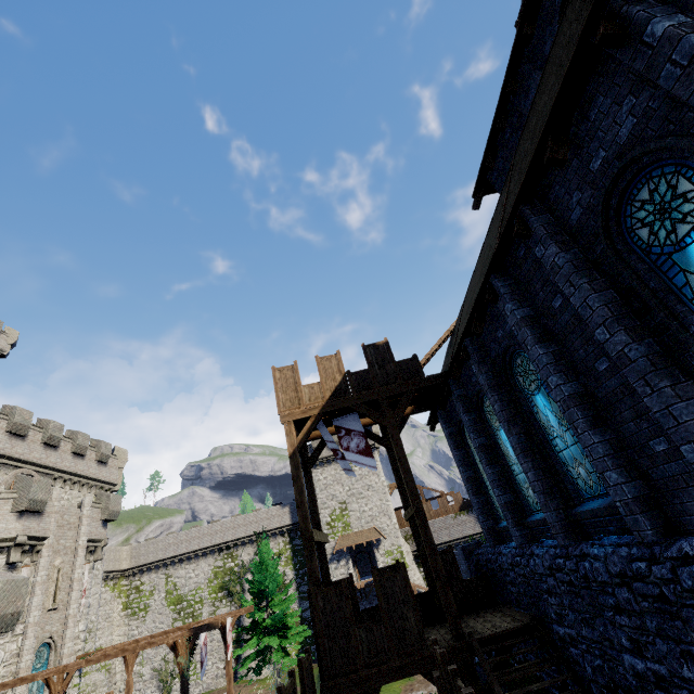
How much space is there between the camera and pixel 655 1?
13.3ft

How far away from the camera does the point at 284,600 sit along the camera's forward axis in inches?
1008

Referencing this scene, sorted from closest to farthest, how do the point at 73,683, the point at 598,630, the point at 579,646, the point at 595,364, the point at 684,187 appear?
the point at 684,187
the point at 595,364
the point at 598,630
the point at 579,646
the point at 73,683

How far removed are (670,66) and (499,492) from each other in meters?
11.2

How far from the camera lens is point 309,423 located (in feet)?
43.9

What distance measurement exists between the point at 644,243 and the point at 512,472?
8353mm

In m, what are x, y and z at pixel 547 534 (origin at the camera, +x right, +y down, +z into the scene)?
(5.67, 5.30, 9.83)

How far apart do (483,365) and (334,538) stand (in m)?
38.3

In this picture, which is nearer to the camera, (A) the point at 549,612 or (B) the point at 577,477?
(B) the point at 577,477

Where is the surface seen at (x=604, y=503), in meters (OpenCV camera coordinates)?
(5.18, 3.15, 6.98)

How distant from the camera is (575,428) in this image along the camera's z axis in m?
6.82

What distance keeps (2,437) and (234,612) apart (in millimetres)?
19825

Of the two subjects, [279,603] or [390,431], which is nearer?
[390,431]

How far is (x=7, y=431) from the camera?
24.2m

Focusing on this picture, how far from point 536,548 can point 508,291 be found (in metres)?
7.66

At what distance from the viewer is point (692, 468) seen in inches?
201

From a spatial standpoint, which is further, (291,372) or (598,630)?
(291,372)

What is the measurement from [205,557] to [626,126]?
53.7 metres

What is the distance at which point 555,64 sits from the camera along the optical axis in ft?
21.0

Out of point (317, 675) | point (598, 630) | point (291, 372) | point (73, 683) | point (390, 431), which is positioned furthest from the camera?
point (317, 675)

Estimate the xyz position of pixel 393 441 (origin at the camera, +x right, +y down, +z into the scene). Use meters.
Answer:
(1.69, 3.49, 12.76)

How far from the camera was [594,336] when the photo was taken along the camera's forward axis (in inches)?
249

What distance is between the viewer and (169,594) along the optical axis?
42188mm
